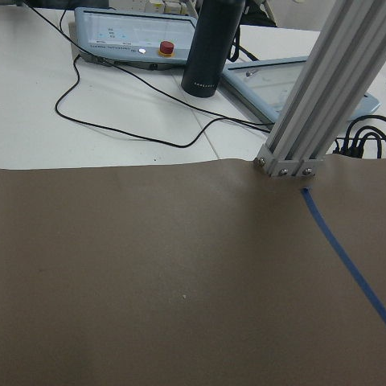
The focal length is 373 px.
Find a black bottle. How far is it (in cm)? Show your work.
Position in the image: (209, 44)
Edge pixels: (192, 41), (230, 51)
Apparent span = √((230 - 192)² + (51 - 41)²) = 39 px
Real span ≈ 7.0 cm
Distance = focal length · real span / apparent span = 373 · 7.0 / 39 = 66.9 cm
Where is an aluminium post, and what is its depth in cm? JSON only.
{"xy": [322, 88], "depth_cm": 34.3}
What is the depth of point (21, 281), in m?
0.28
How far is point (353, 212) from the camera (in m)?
0.41
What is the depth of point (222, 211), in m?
0.37
